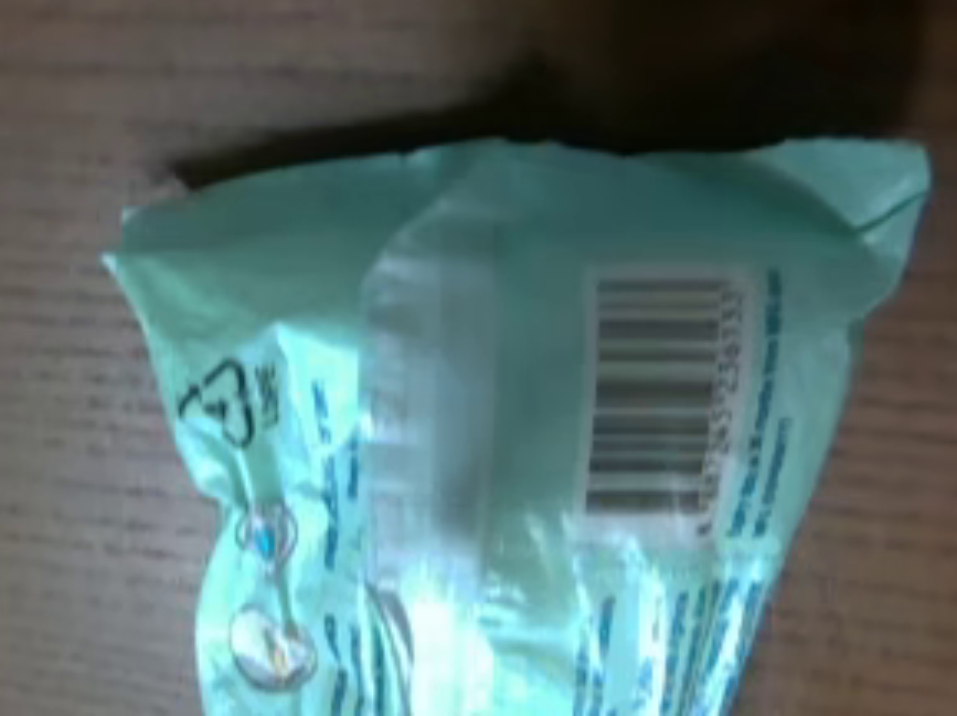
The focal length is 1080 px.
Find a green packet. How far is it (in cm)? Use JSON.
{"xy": [501, 343], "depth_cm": 10.3}
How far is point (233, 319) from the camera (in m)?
0.109
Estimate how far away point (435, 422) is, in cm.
10.6
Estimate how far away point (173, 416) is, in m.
0.115
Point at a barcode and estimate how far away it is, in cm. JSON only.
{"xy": [660, 313], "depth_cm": 10.1}
